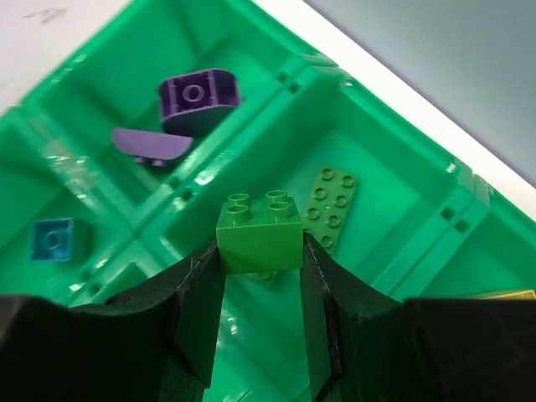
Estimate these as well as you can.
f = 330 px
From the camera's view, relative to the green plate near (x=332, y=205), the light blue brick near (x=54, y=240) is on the left.
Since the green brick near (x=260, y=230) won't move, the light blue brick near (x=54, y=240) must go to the right in the image to meet it.
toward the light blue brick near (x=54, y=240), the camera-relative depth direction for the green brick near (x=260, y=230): farther
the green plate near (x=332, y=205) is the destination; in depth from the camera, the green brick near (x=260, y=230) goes farther
